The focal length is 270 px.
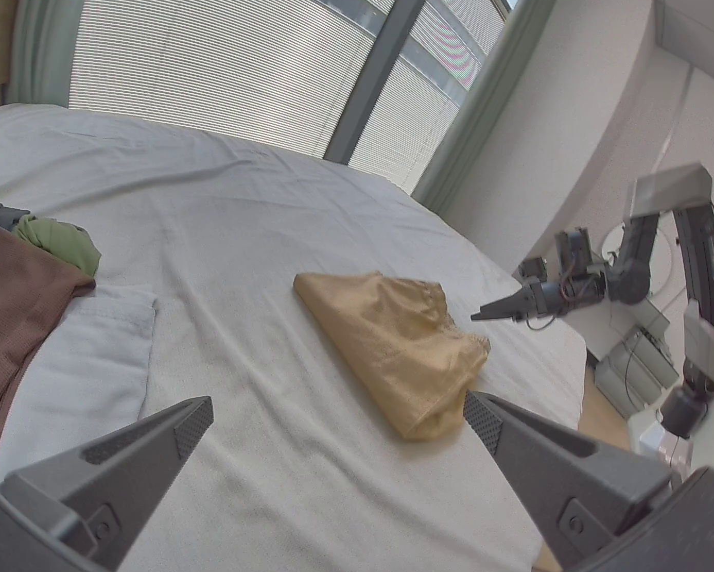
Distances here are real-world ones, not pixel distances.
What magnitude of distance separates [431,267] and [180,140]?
866 millimetres

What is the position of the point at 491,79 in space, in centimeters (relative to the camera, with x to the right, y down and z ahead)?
(97.8, -141.2, 144.6)

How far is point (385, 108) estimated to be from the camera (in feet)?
4.49

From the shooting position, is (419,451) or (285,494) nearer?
(285,494)

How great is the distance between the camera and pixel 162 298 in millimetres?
264

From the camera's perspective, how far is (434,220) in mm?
1280

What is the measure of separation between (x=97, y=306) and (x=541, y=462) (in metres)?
0.31

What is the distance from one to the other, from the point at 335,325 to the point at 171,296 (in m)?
0.20

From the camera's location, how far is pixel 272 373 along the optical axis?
27.0 centimetres

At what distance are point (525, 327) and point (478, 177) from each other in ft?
5.38

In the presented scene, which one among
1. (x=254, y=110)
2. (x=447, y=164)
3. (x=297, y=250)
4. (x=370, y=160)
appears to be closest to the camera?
(x=297, y=250)

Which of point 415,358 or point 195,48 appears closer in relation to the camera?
point 415,358

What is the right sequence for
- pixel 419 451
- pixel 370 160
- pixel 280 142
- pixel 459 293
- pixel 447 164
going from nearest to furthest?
pixel 419 451 → pixel 459 293 → pixel 280 142 → pixel 370 160 → pixel 447 164

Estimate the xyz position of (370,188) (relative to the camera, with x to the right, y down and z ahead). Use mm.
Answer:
(65, -441, 1169)

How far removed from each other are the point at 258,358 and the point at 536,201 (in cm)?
211.7

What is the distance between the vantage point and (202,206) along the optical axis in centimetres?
43.7

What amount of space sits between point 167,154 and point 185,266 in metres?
0.46

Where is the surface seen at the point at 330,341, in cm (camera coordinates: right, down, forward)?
(-3.4, 7.3, 34.7)

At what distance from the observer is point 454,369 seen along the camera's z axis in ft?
1.06

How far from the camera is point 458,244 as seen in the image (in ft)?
3.59

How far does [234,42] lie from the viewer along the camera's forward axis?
781 mm

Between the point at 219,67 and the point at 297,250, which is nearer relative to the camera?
the point at 297,250

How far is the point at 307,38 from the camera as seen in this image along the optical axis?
93.5 cm
